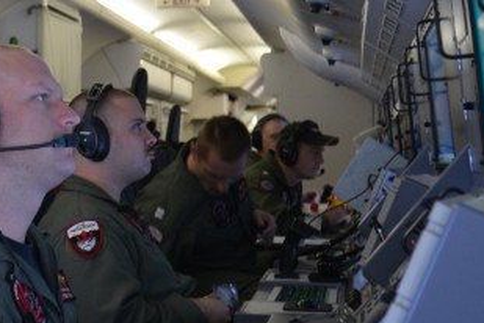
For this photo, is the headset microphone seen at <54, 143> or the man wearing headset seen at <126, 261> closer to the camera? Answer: headset microphone
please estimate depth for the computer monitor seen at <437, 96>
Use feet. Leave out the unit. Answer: 10.4
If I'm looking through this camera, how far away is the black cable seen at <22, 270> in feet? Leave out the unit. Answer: 6.6
